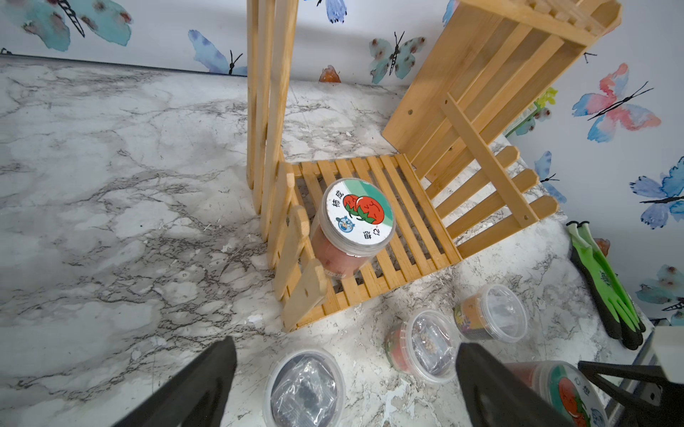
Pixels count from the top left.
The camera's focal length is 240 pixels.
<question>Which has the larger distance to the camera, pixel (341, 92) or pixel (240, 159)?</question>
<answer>Pixel (341, 92).</answer>
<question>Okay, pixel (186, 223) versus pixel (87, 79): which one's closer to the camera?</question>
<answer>Pixel (186, 223).</answer>
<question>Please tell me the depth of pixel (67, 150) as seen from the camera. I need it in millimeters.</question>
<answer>~280 millimetres.</answer>
